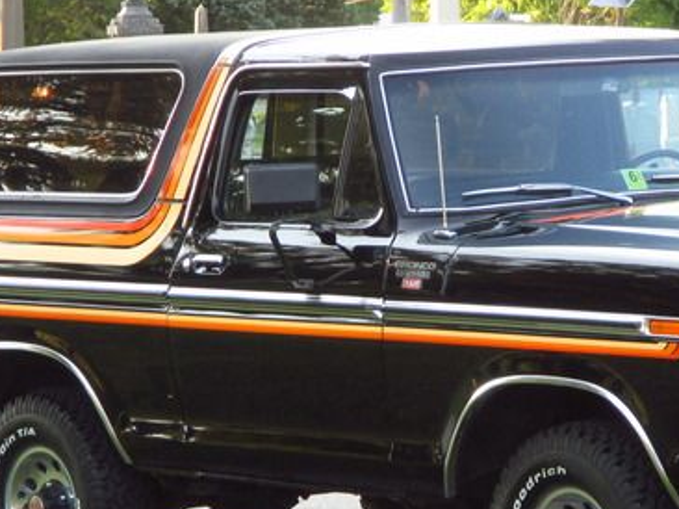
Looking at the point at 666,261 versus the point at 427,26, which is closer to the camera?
the point at 666,261

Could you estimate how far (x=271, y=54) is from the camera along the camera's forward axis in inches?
358

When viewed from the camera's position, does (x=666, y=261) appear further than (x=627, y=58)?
No

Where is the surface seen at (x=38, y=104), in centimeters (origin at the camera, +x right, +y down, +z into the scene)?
(-117, -58, 1000)

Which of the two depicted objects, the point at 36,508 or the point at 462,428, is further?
the point at 36,508

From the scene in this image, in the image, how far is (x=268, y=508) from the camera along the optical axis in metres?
9.69

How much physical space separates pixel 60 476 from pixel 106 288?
82 centimetres

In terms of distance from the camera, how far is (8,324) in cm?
975

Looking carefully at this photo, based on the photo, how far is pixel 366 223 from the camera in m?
8.52

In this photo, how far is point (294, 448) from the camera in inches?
348

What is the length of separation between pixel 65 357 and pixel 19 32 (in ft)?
48.9

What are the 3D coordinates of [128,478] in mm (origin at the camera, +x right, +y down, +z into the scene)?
(-792, 841, 9552)

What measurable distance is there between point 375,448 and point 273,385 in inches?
19.9

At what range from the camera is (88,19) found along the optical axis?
57905 millimetres

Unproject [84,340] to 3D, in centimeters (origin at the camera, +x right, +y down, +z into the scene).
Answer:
(-95, 32, 950)

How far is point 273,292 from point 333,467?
2.09ft

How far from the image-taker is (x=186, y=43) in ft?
31.0

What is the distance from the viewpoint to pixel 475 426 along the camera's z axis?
322 inches

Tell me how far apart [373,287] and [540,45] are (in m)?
1.09

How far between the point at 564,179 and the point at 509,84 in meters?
0.38

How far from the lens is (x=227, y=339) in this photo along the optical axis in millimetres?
8958
